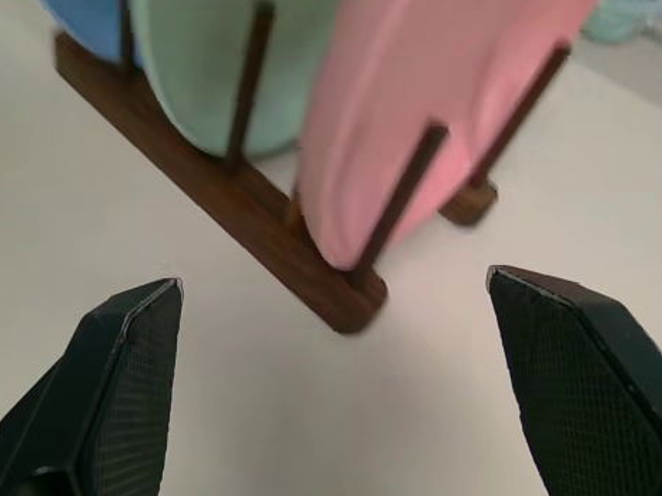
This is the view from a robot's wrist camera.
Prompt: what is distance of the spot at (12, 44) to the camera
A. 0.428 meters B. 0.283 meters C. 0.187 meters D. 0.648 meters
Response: B.

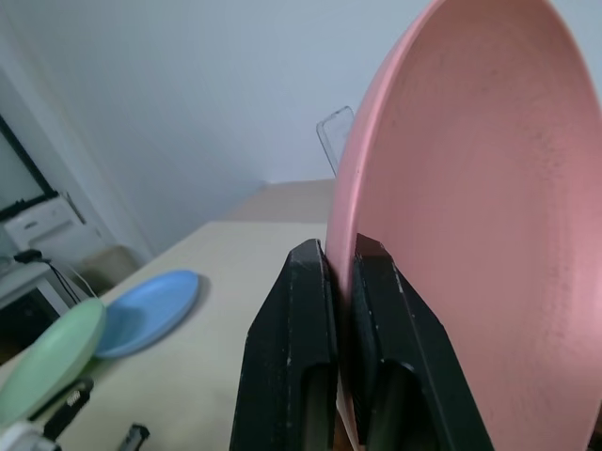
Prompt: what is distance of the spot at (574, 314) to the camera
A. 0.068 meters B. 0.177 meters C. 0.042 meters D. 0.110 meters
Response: B.

